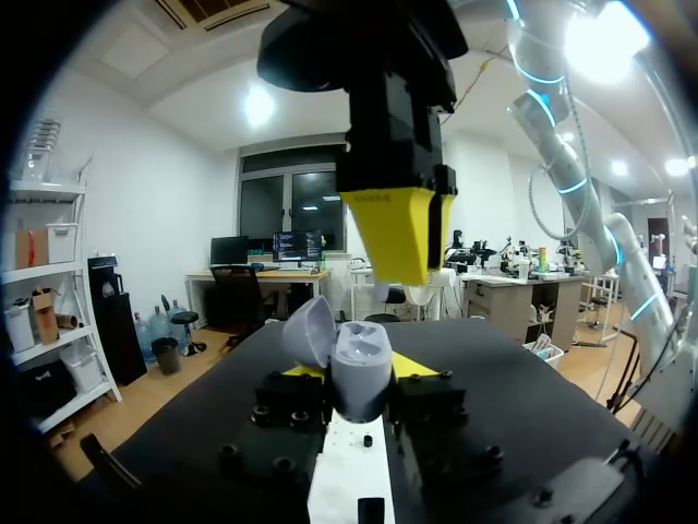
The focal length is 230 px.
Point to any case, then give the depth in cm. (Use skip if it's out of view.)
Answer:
<362, 377>, 8 centimeters
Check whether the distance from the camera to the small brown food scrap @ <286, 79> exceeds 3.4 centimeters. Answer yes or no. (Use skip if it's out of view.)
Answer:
skip
